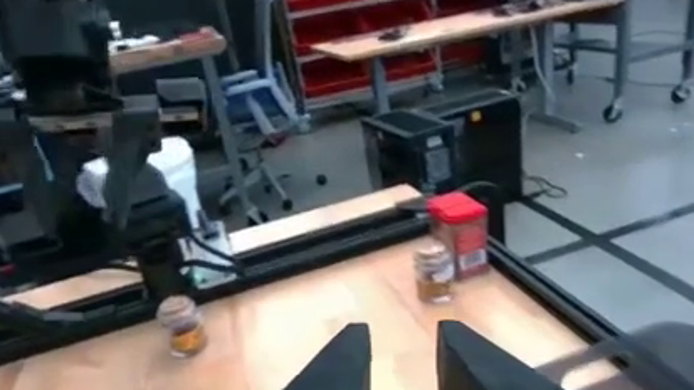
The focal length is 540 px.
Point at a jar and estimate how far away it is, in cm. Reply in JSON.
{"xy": [180, 315], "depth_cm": 56.0}
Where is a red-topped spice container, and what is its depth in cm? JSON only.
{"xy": [459, 214], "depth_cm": 58.3}
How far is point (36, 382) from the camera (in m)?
0.578
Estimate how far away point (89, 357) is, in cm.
60.3
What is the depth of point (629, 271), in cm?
209.3
